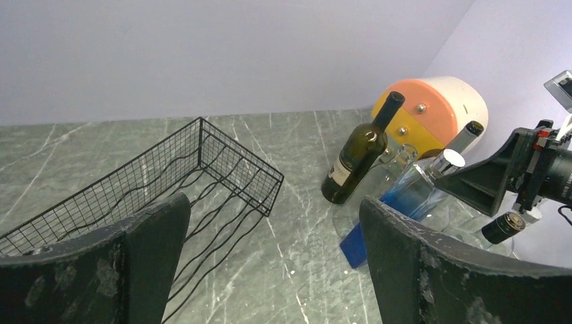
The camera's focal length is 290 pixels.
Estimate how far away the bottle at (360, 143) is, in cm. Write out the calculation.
True size ≈ 6.7 cm
Edge pixels: (350, 135), (377, 156)
Size in the image = √((377 - 350)² + (156 - 135)²) = 34 px
Depth = focal length · true size / size in the image = 290 · 6.7 / 34 = 57.1 cm
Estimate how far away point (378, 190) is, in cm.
54.1
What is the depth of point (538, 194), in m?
0.31
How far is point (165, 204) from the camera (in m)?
0.12
